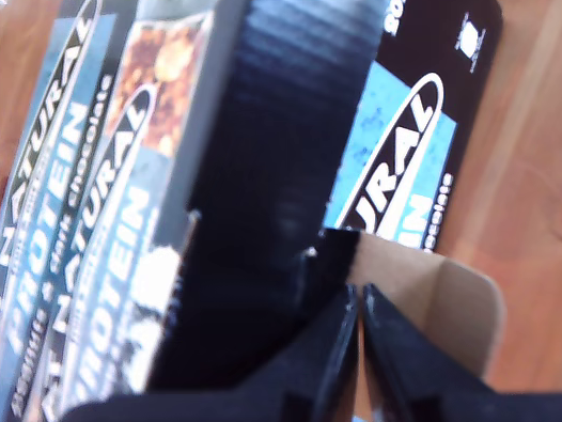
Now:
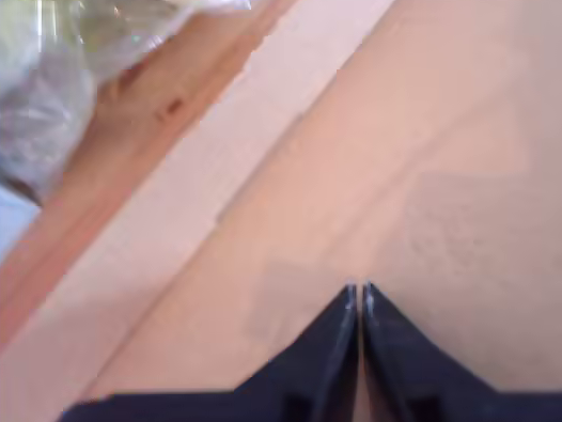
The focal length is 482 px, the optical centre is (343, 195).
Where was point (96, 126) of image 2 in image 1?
out of view
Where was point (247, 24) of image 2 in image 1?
[10, 17]
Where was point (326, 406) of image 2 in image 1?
on the gripper
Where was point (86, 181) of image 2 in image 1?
out of view
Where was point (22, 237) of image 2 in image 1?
out of view
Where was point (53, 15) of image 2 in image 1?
out of view
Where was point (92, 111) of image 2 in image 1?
out of view
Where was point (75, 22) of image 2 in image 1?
out of view
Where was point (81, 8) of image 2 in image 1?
out of view
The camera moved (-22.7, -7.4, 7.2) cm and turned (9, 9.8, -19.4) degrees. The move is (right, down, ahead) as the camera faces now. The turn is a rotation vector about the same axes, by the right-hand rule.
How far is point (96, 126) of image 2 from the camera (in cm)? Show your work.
Same point in image 1: out of view, so can't triangulate
Depth ≈ 30.7 cm
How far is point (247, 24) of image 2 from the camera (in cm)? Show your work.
Same point in image 1: (10, 17)
Lens distortion: small
With the camera's turn undone = (10, 17) rotated by (-9, -9.8, 19.4) degrees = (-24, -38)
Shift in x = -24 - 247 = -271 px
Pixels from centre = -24 - 343 = -367 px
Depth = (focal length · move right - pixels from centre · move ahead) / shift = (482 · (-22.7) - (-367) · 7.2) / (-271) = (-10941.4 - (-2642.4)) / (-271) = -8299 / (-271) = 30.6 cm
